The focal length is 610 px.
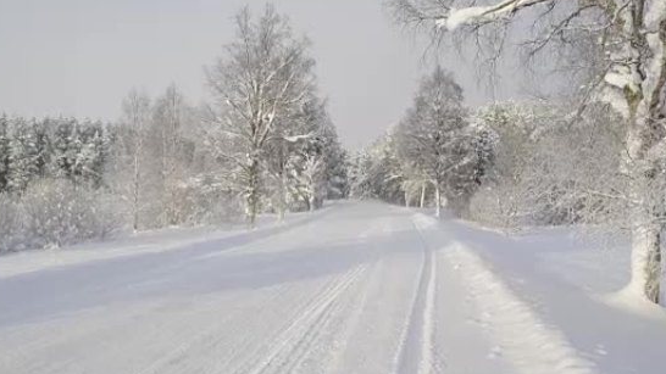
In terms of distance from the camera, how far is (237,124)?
30042mm

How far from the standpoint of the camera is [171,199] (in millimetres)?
33741

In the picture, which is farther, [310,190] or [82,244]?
[310,190]

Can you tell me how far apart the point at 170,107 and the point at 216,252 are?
27850 mm

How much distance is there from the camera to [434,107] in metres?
48.2

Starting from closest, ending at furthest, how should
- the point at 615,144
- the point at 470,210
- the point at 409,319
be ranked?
the point at 409,319
the point at 615,144
the point at 470,210

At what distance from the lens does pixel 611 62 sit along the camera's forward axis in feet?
32.3

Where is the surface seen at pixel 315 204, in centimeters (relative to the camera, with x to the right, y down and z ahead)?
(-184, 177, 6340)

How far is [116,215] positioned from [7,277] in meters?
12.4

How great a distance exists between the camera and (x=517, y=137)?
40.3 meters

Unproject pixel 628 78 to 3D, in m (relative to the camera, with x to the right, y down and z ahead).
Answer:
(4.82, -1.77, 10.00)

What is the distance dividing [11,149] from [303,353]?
74888 mm

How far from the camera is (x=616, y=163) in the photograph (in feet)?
32.0

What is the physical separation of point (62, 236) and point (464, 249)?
12.4m

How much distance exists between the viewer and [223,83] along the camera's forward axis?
29.9 m

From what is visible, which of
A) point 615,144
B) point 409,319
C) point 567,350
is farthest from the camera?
point 615,144

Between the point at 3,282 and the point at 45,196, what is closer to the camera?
the point at 3,282

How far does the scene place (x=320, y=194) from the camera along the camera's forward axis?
66.7 meters

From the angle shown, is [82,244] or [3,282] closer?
[3,282]

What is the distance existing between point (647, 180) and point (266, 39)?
78.7ft

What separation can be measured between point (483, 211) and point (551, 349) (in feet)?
109

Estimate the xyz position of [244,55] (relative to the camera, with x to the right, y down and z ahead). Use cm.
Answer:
(-437, -651, 3010)

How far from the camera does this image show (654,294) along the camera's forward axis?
406 inches
